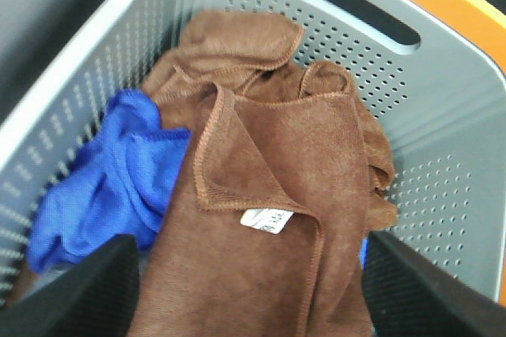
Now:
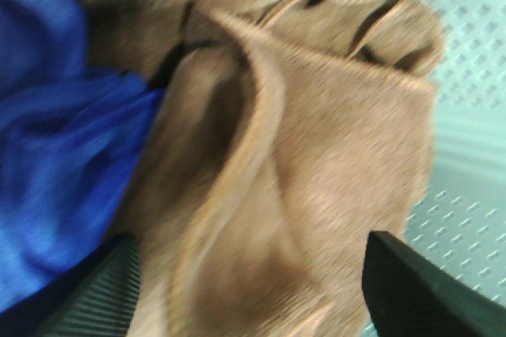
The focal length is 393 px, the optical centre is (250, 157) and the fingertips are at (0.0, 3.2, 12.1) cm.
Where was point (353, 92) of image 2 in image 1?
[304, 113]
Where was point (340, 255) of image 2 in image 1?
[331, 208]
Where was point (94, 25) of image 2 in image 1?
[161, 113]
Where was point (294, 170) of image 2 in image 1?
[287, 164]
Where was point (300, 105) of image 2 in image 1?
[278, 130]
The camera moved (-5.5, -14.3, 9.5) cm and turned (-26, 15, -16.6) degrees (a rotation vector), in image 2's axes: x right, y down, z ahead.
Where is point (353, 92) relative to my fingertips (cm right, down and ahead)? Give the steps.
Match in image 1: (304, 113)
Lens distortion: small
Without the rotation = (304, 113) rotated by (26, -15, 16.6) degrees = (242, -84)
Parallax in y = -84 - 92 = -176 px
Pixels from centre = -84 - 157 = -241 px
Depth = (focal length · move down - pixels from centre · move ahead) / parallax = (393 · (-14.3) - (-241) · 9.5) / (-176) = (-5619.9 - (-2289.5)) / (-176) = -3330.4 / (-176) = 18.9 cm
Right of the camera = (x - centre x) · depth / focal length = (353 - 250) · 18.9 / 393 = 5.0 cm
Down from the camera = (y - centre y) · depth / focal length = (92 - 157) · 18.9 / 393 = -3.1 cm
From the fingertips = (right, down, depth) - fingertips = (5.0, -3.1, 18.9) - (0.0, 3.2, 12.1) = (5.0, -6.3, 6.8) cm
Would closing now pinch that exact spot? no
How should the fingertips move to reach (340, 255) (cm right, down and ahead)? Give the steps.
Match in image 1: (331, 208)
Lens distortion: small
Without the rotation = (331, 208) rotated by (26, -15, 16.6) degrees = (236, 34)
Parallax in y = 34 - 255 = -221 px
Pixels from centre = 34 - 157 = -123 px
Depth = (focal length · move down - pixels from centre · move ahead) / parallax = (393 · (-14.3) - (-123) · 9.5) / (-221) = (-5619.9 - (-1168.5)) / (-221) = -4451.4 / (-221) = 20.1 cm
Right of the camera = (x - centre x) · depth / focal length = (340 - 250) · 20.1 / 393 = 4.6 cm
Down from the camera = (y - centre y) · depth / focal length = (255 - 157) · 20.1 / 393 = 5.0 cm
From the fingertips = (right, down, depth) - fingertips = (4.6, 5.0, 20.1) - (0.0, 3.2, 12.1) = (4.6, 1.8, 8.0) cm
Would closing now pinch that exact spot? no
